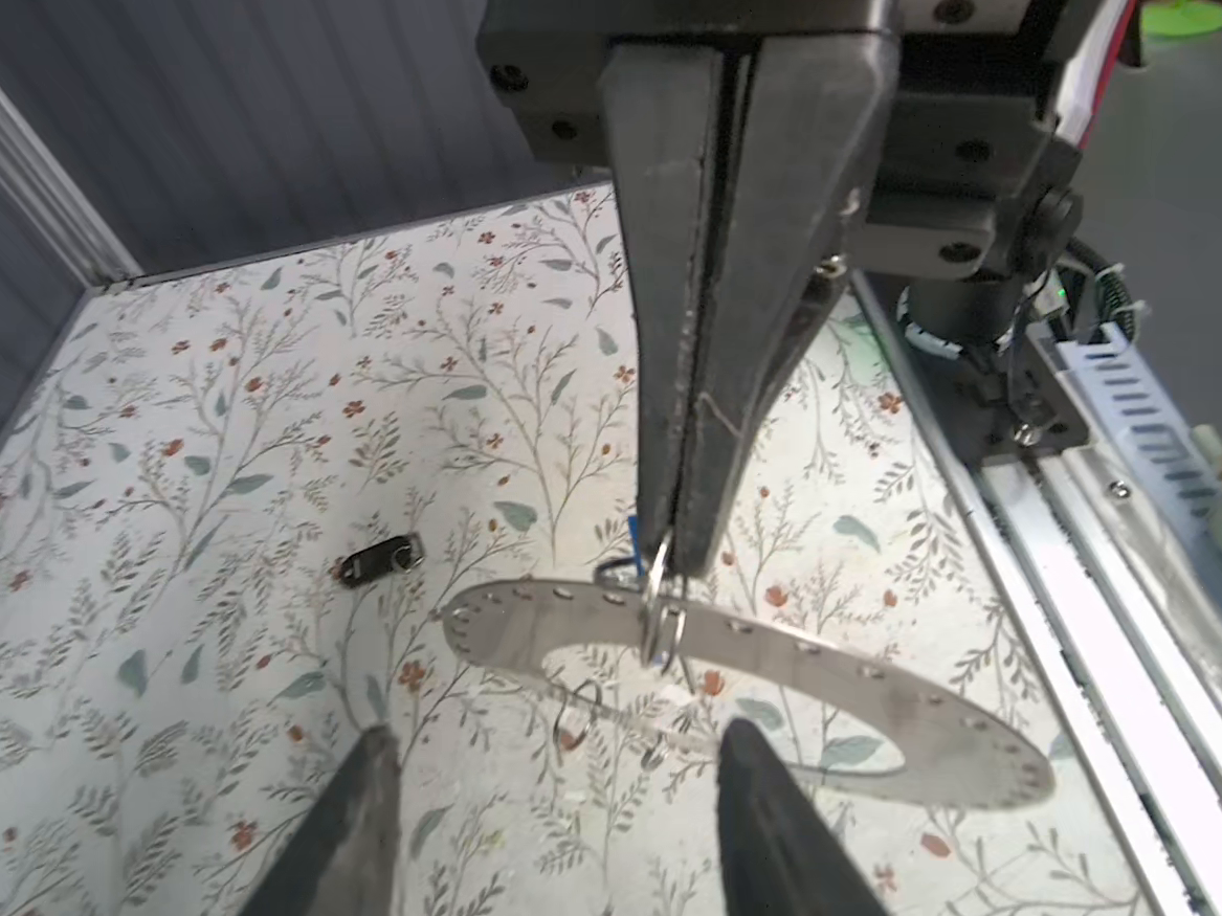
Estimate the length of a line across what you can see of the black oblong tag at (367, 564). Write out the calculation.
Actual size ≈ 5.8 cm
Edge pixels: (334, 576), (421, 546)
Size in the image = √((421 - 334)² + (576 - 546)²) = 92 px
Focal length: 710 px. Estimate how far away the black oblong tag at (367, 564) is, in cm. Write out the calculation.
Distance = focal length × actual size / size in the image = 710 × 5.8 / 92 = 44.8 cm
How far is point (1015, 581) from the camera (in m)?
0.363
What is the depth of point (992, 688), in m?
0.334
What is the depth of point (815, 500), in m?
0.413
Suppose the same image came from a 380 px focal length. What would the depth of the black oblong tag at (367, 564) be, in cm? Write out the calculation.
Distance = focal length × actual size / size in the image = 380 × 5.8 / 92 = 24.0 cm
